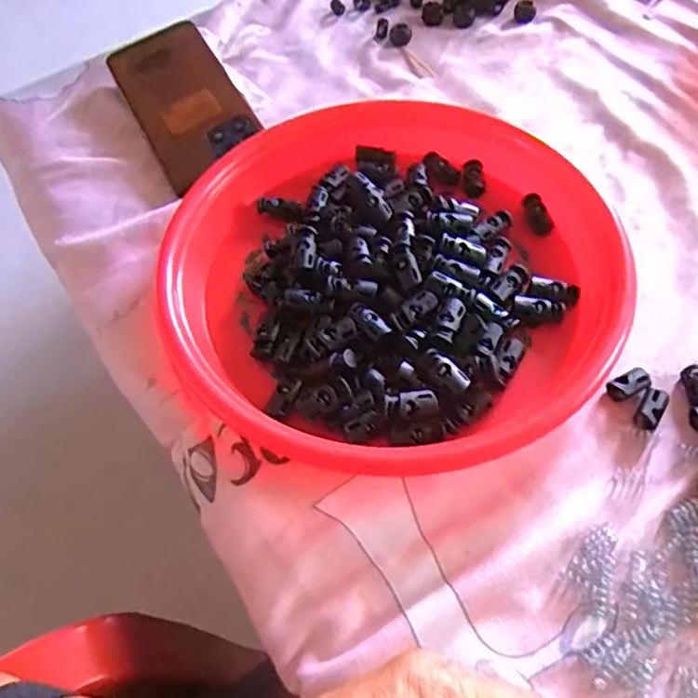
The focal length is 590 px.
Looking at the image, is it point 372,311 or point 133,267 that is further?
point 133,267

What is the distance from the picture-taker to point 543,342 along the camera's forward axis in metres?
0.319

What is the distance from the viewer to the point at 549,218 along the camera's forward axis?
36.2 centimetres

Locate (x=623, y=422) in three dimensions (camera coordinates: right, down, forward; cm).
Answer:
(13.7, 3.7, 29.5)

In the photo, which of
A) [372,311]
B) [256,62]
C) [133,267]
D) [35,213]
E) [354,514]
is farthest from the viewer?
[256,62]

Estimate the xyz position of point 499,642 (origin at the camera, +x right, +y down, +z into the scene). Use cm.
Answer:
(6.3, 12.2, 24.6)

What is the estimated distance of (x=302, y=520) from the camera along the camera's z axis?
0.272 m

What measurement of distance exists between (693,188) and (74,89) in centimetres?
43.5

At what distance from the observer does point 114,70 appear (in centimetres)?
43.5

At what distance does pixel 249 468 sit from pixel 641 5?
487 millimetres

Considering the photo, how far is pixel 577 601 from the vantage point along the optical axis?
9.92 inches

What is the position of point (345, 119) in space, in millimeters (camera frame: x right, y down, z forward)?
(-2, -151, 390)

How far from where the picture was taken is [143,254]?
354mm

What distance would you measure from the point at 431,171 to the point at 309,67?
0.155 meters

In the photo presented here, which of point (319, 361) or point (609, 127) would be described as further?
point (609, 127)

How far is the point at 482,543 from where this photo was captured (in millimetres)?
267

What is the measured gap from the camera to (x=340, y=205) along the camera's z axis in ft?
1.184

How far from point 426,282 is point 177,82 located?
251 millimetres

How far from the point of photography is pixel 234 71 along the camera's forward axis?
45.0 cm

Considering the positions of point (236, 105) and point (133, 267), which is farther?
point (236, 105)

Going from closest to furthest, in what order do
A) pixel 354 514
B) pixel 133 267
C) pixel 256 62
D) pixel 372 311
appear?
pixel 354 514
pixel 372 311
pixel 133 267
pixel 256 62

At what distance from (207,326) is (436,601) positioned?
182 mm

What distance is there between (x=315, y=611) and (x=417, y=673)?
7.0 centimetres
